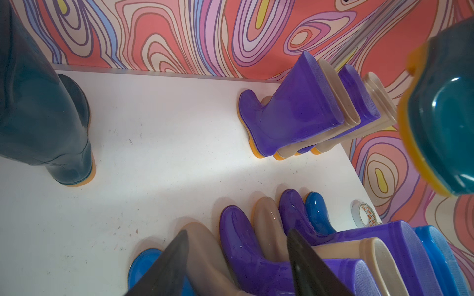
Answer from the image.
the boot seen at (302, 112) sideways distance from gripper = right: 146 mm
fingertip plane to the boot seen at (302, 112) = 303 mm
